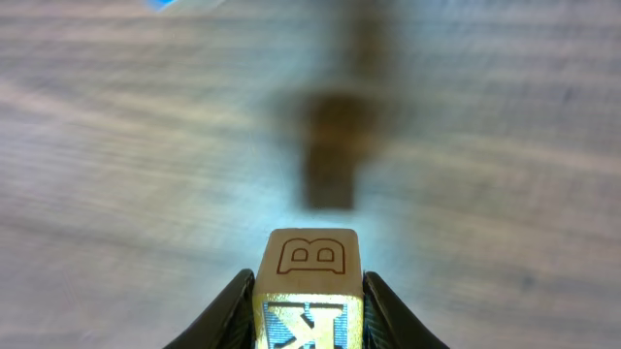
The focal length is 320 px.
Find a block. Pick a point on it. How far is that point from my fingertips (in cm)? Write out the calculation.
Where the fingertips would meet: at (307, 288), depth ≈ 9.5 cm
Block: at (307, 292), depth ≈ 8.0 cm
Forward = object depth − fingertip depth = 8.0 − 9.5 = -1.5 cm
Right of the fingertips ≈ 0.0 cm
Down from the fingertips ≈ -0.4 cm
Total distance = √(forward² + right² + down²) = √((-1.5)² + 0.0² + (-0.4)²) = 1.6 cm
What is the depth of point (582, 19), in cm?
9.2
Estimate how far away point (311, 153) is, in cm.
12.2
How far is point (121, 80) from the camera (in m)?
0.117
